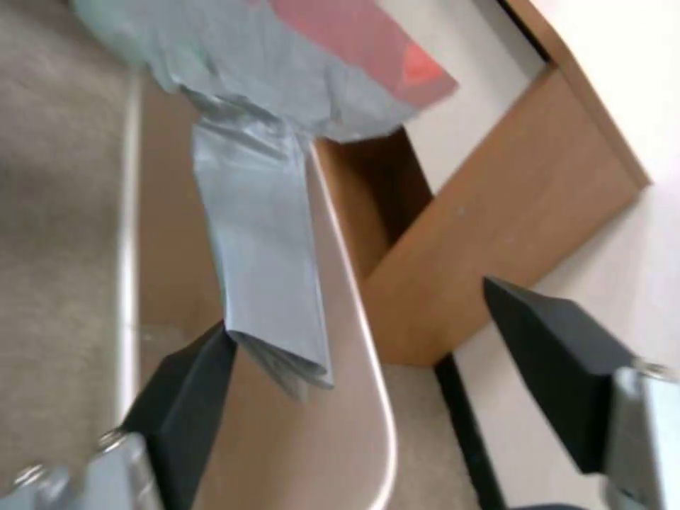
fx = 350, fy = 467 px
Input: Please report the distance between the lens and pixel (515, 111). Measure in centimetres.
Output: 34.8 centimetres
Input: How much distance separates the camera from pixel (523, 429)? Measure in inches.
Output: 23.5 inches
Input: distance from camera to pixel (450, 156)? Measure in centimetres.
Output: 40.1 centimetres
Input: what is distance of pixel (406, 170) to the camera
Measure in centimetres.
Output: 87.6 centimetres
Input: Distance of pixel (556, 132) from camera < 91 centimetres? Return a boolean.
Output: True
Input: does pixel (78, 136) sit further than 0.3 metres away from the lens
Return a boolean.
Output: True
